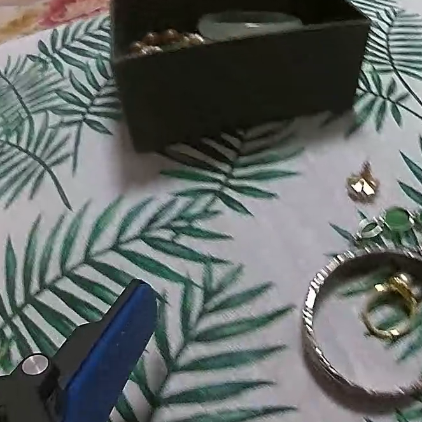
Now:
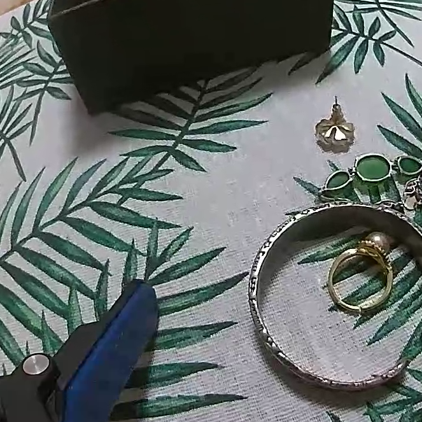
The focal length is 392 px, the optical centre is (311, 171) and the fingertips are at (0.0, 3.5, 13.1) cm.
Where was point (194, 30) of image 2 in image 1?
[242, 87]
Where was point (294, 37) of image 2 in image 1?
[325, 97]
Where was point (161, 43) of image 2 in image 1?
[212, 96]
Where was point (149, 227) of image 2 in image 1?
[203, 262]
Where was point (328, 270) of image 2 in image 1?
[362, 303]
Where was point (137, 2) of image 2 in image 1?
[195, 57]
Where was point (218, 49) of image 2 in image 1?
[261, 105]
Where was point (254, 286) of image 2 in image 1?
[308, 317]
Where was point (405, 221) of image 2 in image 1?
out of view
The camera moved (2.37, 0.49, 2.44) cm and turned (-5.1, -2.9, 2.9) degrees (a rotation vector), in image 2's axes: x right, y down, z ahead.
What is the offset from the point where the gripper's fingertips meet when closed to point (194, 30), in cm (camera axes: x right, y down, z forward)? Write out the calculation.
Match in image 1: (242, 87)
Lens distortion: too large to triangulate
Estimated depth ≈ 15.5 cm
Right of the camera ≈ -5.0 cm
Down from the camera ≈ -6.1 cm
From the fingertips = (right, down, depth) − fingertips = (-5.0, -6.1, 15.5) − (0.0, 3.5, 13.1) = (-5.0, -9.6, 2.4) cm
Would closing now pinch that exact spot? no
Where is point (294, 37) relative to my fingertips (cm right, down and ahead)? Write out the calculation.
Match in image 1: (325, 97)
Lens distortion: small
Without the rotation = (325, 97) rotated by (5.1, 2.9, -2.9) degrees = (341, 59)
Disparity in x = 341 − 294 = 47 px
Pixels from centre = 341 − 311 = 30 px
Depth = (focal length × move right − pixels from centre × move ahead) ÷ disparity = (392 × 2.37 − 30 × 2.44) ÷ 47 = (929.04 − 73.2) ÷ 47 = 855.84 ÷ 47 = 18.2 cm
Right of the camera ≈ -0.9 cm
Down from the camera ≈ -6.5 cm
From the fingertips = (right, down, depth) − fingertips = (-0.9, -6.5, 18.2) − (0.0, 3.5, 13.1) = (-0.9, -10.0, 5.1) cm
Would closing now pinch that exact spot? no
